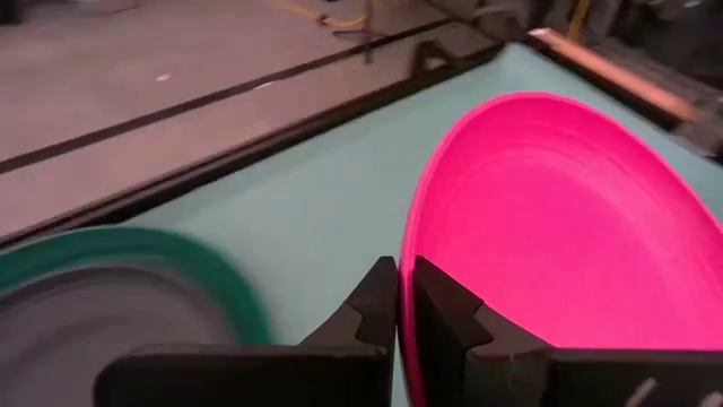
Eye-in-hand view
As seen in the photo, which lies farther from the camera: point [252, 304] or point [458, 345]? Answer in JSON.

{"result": "point [252, 304]"}

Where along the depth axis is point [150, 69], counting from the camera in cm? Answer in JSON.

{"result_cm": 191.5}

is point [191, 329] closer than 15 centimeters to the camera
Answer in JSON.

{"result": false}

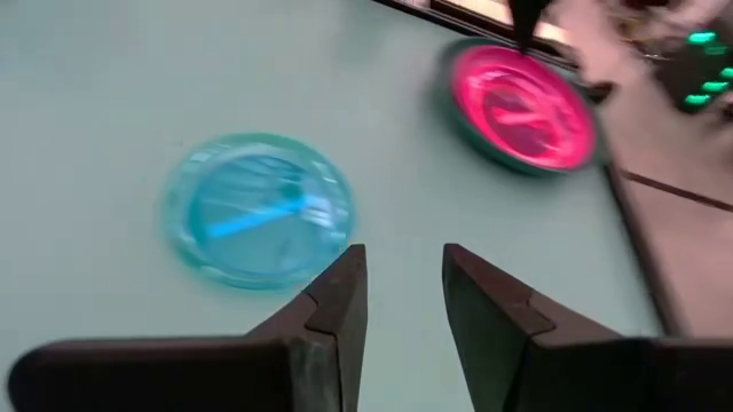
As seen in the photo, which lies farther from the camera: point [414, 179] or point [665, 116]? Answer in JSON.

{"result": "point [665, 116]"}

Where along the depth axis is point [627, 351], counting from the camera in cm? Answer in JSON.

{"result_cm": 3.9}

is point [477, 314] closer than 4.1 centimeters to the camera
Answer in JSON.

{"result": false}

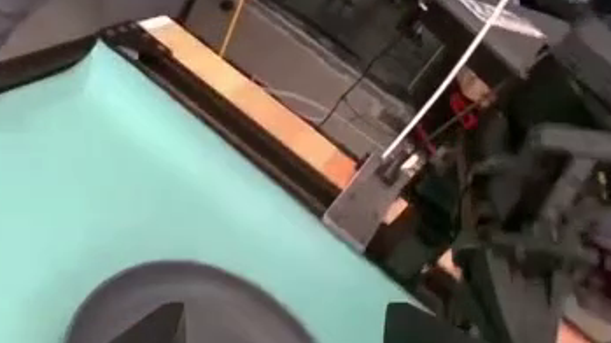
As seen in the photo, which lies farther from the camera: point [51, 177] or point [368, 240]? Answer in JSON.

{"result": "point [368, 240]"}

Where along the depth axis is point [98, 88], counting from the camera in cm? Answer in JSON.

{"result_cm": 51.2}

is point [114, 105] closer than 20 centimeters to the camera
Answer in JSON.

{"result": false}

